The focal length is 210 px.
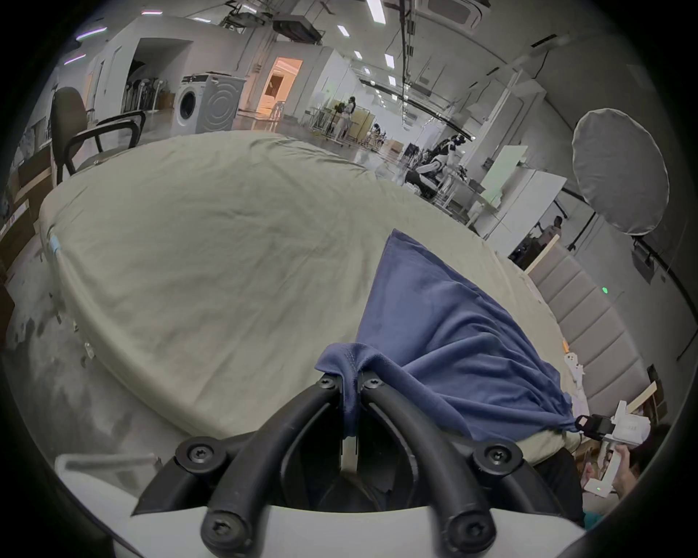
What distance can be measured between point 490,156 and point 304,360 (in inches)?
262.22

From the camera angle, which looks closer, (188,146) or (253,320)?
(253,320)

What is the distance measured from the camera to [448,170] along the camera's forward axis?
3566 mm

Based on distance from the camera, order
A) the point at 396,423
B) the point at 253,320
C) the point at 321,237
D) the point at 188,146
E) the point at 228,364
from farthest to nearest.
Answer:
the point at 188,146, the point at 321,237, the point at 253,320, the point at 228,364, the point at 396,423

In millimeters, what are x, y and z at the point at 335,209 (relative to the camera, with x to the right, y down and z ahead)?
(-30, -155, 435)

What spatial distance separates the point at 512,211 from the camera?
2.656 metres

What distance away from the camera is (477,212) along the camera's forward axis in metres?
3.723

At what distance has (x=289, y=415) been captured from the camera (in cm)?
6.5

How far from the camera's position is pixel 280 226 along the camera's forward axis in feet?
1.027

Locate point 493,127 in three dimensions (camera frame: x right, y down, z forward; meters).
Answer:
(3.952, -4.193, 3.712)

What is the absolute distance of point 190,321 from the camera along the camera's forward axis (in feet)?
0.513

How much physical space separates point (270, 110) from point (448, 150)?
5476mm

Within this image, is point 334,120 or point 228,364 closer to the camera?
point 228,364

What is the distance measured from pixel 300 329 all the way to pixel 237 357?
7.0 cm

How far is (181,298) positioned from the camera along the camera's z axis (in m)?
0.166

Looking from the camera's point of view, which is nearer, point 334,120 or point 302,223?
point 302,223

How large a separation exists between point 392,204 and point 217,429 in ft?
2.302

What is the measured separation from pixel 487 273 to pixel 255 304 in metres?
0.730

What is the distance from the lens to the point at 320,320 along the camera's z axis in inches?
8.80

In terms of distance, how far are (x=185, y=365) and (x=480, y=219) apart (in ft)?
15.754

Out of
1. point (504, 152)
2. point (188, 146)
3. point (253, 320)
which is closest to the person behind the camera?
point (253, 320)

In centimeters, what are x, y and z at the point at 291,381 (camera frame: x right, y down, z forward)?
(-5.2, 9.0, 16.4)

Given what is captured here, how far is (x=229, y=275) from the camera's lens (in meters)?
0.212
